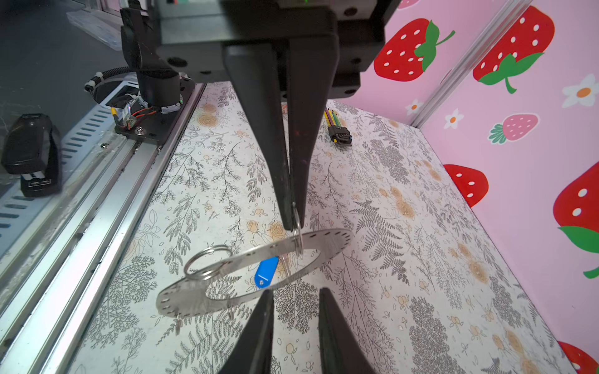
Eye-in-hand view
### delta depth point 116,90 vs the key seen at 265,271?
The depth gap between the key seen at 265,271 and the farther point 116,90 is 10.6 centimetres.

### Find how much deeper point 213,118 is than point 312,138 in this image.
The additional distance from the camera to point 213,118, beyond point 312,138, is 33.9 centimetres.

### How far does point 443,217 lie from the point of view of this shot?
The z-distance from the camera to point 443,217 is 48.9 centimetres.

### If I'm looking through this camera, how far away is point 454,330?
From the viewpoint of this photo, point 454,330 is 32.2 centimetres away.

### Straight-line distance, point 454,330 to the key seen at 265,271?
The segment joining point 454,330 and the key seen at 265,271 has a length of 30.5 centimetres.

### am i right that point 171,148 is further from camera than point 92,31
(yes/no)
No

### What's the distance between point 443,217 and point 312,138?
The segment joining point 443,217 and point 312,138 has a length of 53.1 centimetres.

